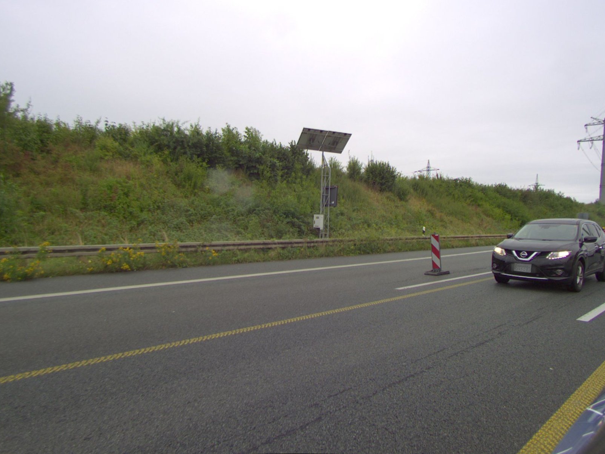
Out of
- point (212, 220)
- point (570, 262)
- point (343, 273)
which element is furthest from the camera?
point (212, 220)

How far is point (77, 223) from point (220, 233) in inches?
227

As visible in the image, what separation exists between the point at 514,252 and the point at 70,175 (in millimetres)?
18160

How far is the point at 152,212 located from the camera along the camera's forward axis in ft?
57.0

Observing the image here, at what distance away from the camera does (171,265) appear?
39.8 feet

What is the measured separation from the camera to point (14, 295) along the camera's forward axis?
7.28 m

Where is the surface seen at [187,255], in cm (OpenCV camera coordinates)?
(-402, 97, 1308)

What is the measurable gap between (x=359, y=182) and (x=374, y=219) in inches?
335

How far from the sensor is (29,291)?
781 centimetres

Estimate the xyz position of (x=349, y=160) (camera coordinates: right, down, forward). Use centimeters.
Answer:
(448, -600, 3554)

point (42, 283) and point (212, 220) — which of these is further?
point (212, 220)

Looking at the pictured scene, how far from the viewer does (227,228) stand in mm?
17855

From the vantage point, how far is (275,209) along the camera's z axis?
21632 mm

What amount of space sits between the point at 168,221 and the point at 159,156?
21.6ft

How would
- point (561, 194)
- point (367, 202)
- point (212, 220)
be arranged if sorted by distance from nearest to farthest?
point (212, 220), point (367, 202), point (561, 194)

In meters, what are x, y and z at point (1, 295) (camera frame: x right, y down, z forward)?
(-5.95, 1.29, 7.35)

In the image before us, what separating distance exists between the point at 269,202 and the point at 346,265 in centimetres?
1084

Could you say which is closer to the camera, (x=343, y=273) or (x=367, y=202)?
(x=343, y=273)

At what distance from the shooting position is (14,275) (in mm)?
9075

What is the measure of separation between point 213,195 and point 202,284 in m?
11.5

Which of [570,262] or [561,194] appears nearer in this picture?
[570,262]

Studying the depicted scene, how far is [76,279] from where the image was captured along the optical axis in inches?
370

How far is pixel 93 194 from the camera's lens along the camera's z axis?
16665 mm
